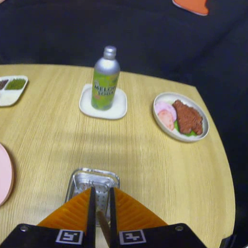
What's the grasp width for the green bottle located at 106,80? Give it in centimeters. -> ~5.9 centimeters
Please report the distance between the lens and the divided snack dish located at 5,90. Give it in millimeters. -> ~438 millimeters
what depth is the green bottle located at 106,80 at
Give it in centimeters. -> ~34.2 centimeters
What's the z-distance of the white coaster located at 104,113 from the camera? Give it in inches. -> ~16.9 inches
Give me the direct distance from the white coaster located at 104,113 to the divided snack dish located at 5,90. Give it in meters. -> ~0.344 meters
